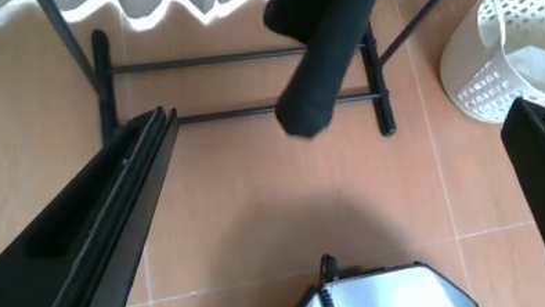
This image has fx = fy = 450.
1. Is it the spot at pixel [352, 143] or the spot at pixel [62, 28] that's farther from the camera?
spot at pixel [352, 143]
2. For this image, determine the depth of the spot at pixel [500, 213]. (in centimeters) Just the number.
134
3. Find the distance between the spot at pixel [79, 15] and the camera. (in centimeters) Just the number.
131
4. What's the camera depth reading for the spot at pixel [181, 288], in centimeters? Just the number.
118
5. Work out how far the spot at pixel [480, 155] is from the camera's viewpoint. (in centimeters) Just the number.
138
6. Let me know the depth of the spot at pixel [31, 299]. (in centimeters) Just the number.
13
